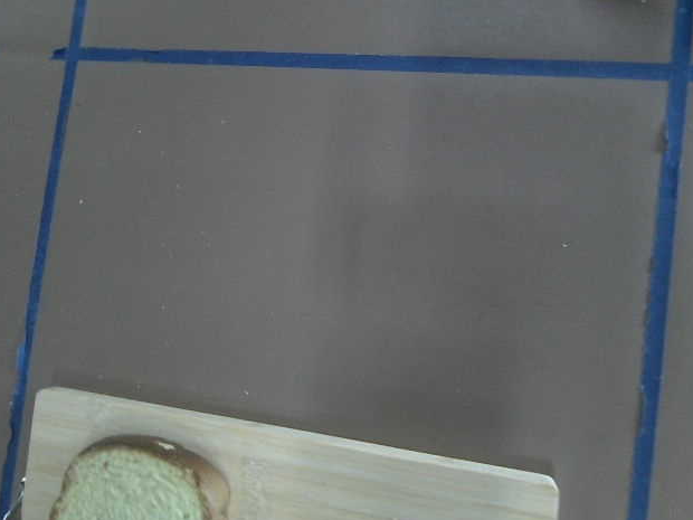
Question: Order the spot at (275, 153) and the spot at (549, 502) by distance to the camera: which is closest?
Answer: the spot at (549, 502)

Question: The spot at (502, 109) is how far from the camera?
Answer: roughly 31cm

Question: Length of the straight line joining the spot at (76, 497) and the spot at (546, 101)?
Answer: roughly 37cm

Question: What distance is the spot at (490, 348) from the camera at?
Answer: roughly 31cm

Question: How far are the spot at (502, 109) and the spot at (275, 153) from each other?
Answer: roughly 15cm

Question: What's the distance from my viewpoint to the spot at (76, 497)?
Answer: roughly 32cm

